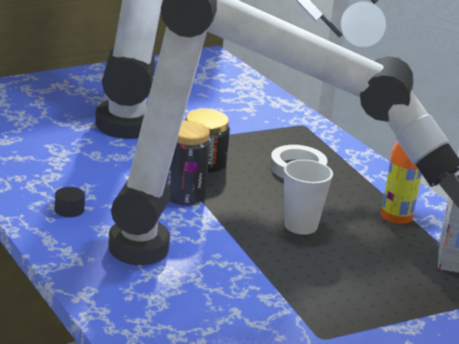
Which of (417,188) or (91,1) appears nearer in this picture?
(417,188)

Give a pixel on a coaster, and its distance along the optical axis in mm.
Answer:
[363, 24], 2030 mm

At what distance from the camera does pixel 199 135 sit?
1823 millimetres

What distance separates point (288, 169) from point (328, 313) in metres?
0.30

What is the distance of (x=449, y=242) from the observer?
1737 mm

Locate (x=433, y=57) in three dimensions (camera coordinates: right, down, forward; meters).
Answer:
(0.924, -0.518, 4.799)

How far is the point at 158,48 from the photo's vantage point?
2484mm

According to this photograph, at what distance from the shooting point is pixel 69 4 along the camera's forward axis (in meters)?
2.31

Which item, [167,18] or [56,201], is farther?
[56,201]

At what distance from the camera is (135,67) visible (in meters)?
2.02

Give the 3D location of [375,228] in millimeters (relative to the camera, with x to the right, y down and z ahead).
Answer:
(257, 100, 1863)

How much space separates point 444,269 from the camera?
176.1cm

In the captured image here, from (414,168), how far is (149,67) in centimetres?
56.0

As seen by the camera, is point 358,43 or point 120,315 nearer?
point 120,315

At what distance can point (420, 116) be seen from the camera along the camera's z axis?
1590mm

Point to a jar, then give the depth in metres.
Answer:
[189,164], 1.831 metres

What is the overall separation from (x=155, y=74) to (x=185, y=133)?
267 mm

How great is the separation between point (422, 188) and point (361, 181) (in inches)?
4.63

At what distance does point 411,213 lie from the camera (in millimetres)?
1886
